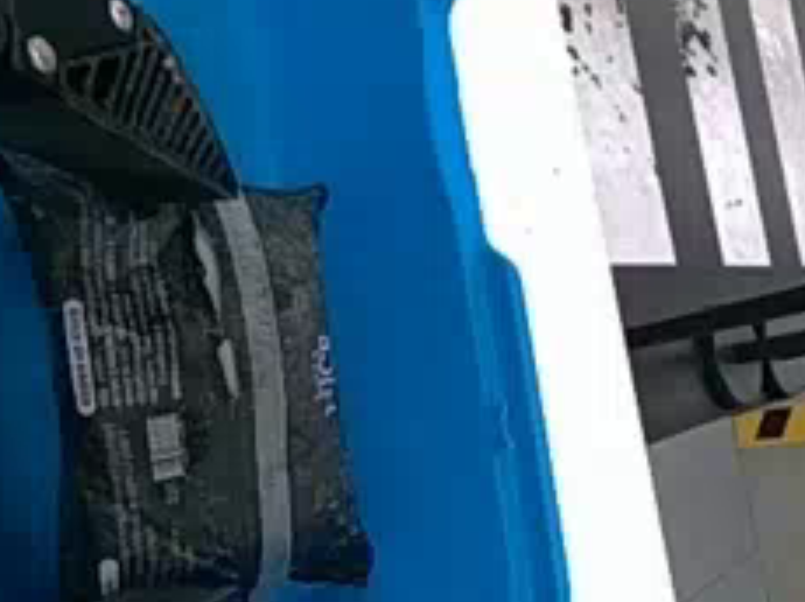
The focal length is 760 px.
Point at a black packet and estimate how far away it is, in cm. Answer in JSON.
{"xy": [180, 285], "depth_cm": 17.0}
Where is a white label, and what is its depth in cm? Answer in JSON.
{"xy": [75, 313], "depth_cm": 15.9}
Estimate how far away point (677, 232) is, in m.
2.169
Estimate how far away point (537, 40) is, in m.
0.387
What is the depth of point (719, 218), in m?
2.398
